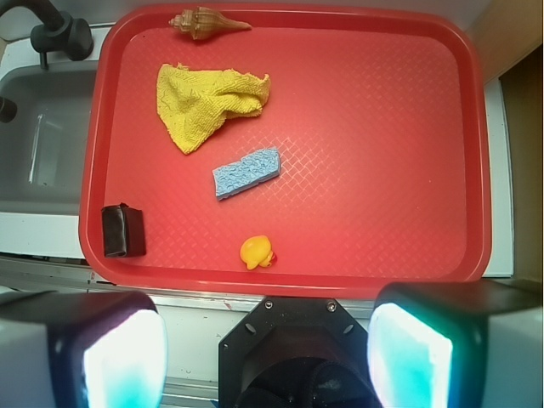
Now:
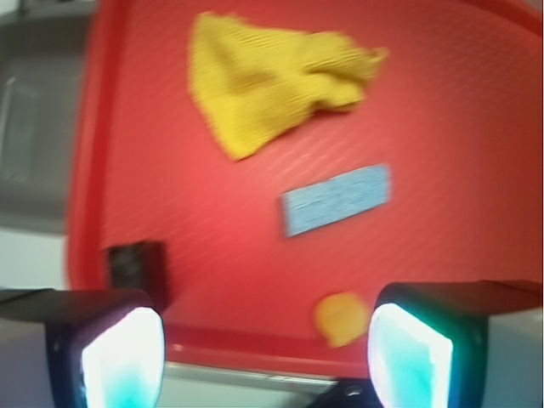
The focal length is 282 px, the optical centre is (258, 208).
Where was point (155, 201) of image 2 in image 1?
[135, 186]
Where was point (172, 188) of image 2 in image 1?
[145, 176]
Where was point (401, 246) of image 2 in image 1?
[300, 200]
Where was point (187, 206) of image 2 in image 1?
[155, 186]
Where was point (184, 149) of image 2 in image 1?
[152, 150]
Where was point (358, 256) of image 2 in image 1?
[270, 209]
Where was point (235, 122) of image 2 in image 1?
[182, 130]
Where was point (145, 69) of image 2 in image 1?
[125, 103]
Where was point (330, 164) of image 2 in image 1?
[245, 150]
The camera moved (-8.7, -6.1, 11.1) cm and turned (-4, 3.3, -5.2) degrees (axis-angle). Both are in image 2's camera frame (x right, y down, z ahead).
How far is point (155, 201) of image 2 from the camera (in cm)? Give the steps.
In image 1: (135, 186)
Lens distortion: small
Without the rotation = (135, 186) rotated by (4, -3.3, 5.2) degrees = (117, 153)
Shift in y = 153 - 201 = -48 px
Pixels from centre = 153 - 208 = -55 px
Depth = (focal length * move down - pixels from centre * move ahead) / shift = (282 * (-6.1) - (-55) * 11.1) / (-48) = (-1720.2 - (-610.5)) / (-48) = -1109.7 / (-48) = 23.1 cm
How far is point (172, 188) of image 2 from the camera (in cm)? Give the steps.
In image 1: (145, 176)
Lens distortion: small
Without the rotation = (145, 176) rotated by (4, -3.3, 5.2) degrees = (129, 144)
Shift in y = 144 - 188 = -44 px
Pixels from centre = 144 - 208 = -64 px
Depth = (focal length * move down - pixels from centre * move ahead) / shift = (282 * (-6.1) - (-64) * 11.1) / (-44) = (-1720.2 - (-710.4)) / (-44) = -1009.8 / (-44) = 22.9 cm
